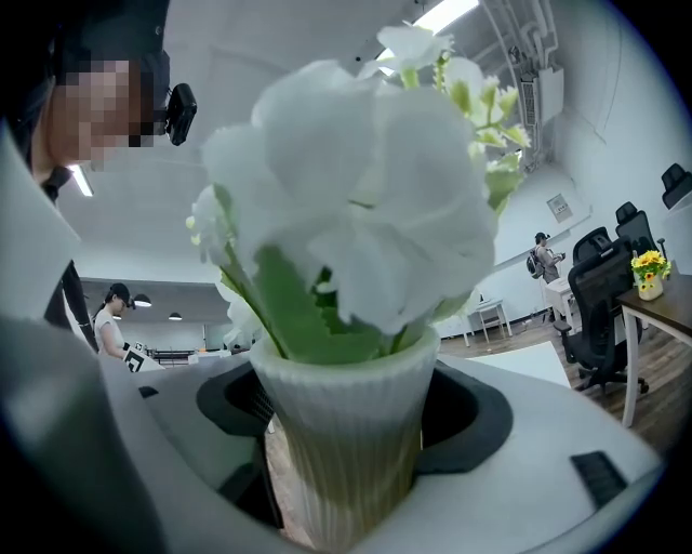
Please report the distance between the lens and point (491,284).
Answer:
about 2.93 meters
